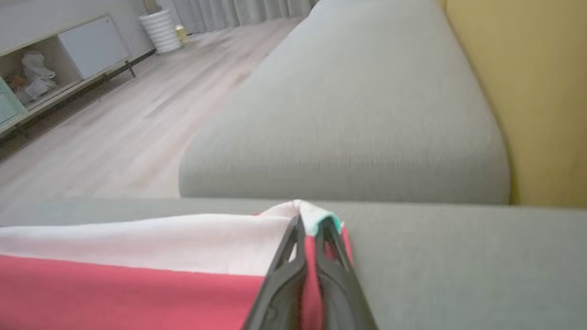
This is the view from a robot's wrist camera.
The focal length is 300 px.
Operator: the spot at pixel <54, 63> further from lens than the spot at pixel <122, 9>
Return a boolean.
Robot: False
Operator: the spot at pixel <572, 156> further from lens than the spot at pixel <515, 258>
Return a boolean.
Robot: True
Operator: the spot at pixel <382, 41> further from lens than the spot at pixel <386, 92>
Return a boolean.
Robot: True
